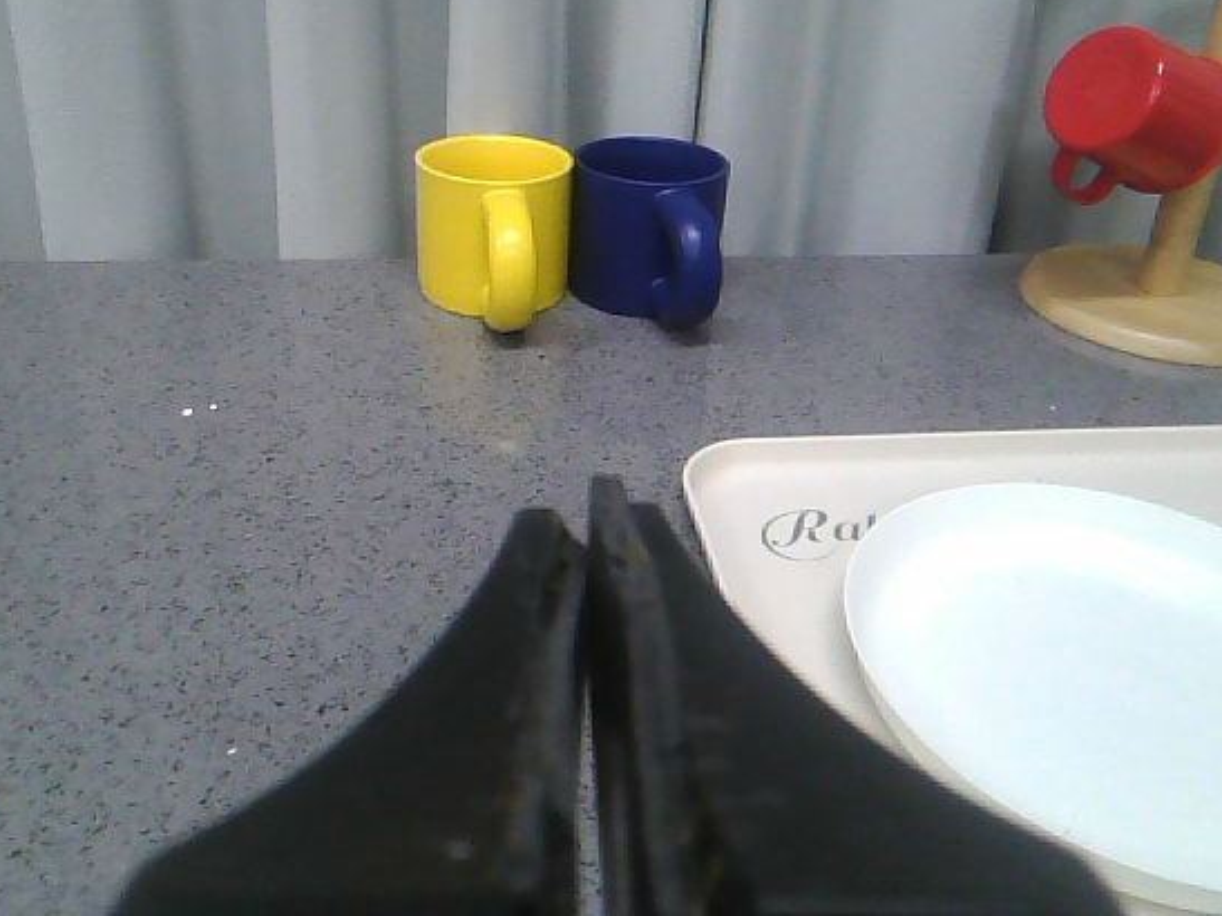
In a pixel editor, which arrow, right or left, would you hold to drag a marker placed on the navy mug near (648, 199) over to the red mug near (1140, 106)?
right
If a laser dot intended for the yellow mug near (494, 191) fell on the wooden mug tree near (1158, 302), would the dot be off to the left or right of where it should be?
right
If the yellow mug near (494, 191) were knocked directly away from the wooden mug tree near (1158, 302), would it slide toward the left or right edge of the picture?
left
